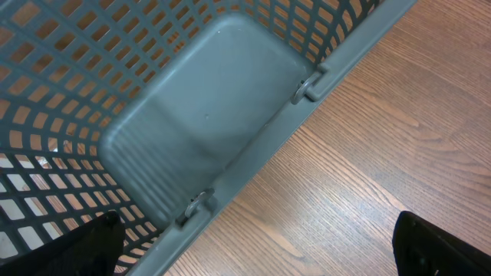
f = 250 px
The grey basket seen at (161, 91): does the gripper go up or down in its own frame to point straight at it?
down
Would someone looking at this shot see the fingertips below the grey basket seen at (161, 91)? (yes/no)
yes
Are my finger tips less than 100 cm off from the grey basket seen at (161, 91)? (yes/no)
yes
